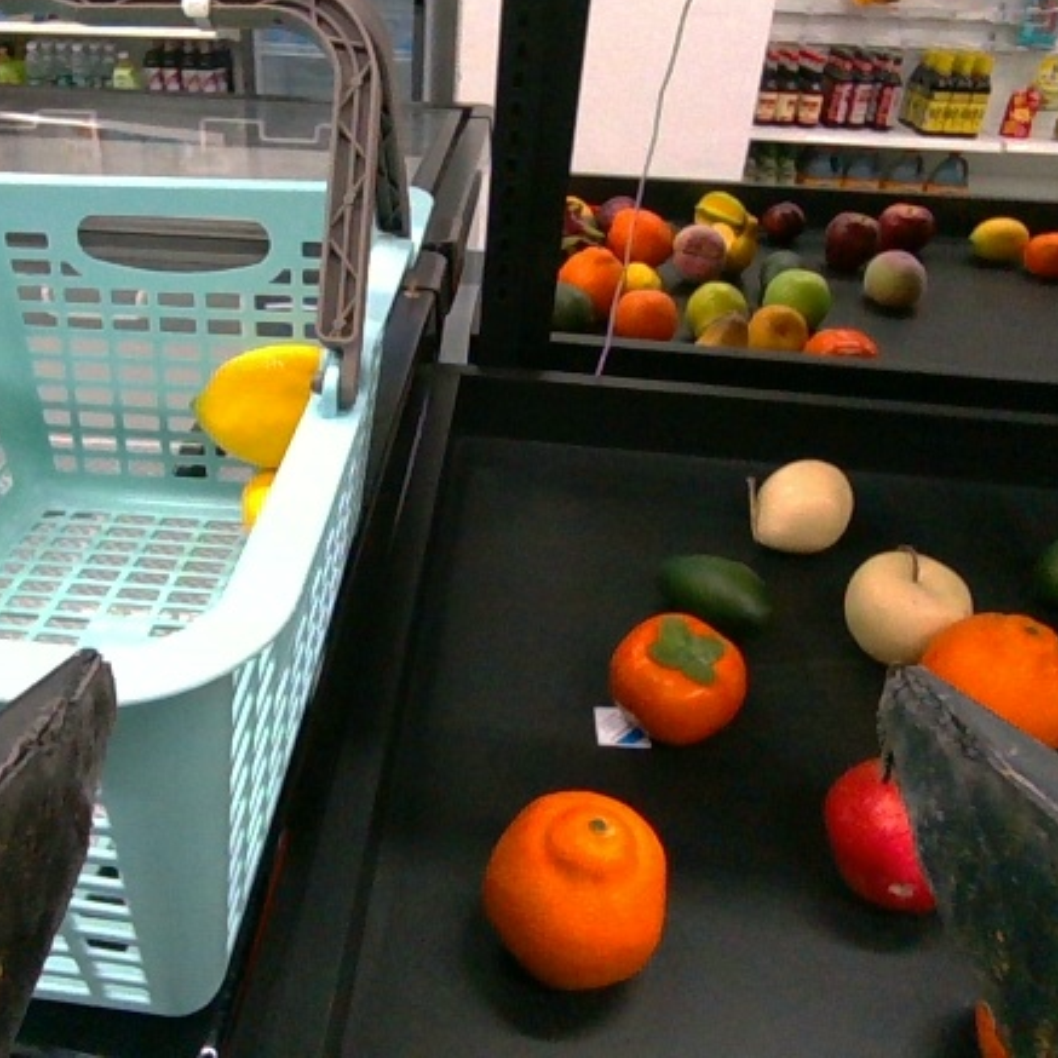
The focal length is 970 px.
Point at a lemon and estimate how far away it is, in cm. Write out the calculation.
Pixel: (262, 403)
Edges: (226, 454), (283, 343)
Apparent size = √((283 - 226)² + (454 - 343)²) = 125 px
Physical size ≈ 6.4 cm
Distance = focal length · physical size / apparent size = 970 · 6.4 / 125 = 49.7 cm
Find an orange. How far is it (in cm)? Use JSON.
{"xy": [575, 884], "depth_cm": 44.4}
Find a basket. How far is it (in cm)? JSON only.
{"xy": [3, 654], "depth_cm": 18.3}
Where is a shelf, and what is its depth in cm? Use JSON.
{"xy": [461, 599], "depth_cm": 73.9}
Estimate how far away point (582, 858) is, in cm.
44.5
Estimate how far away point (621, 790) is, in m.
0.582
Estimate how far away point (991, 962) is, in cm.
8.5
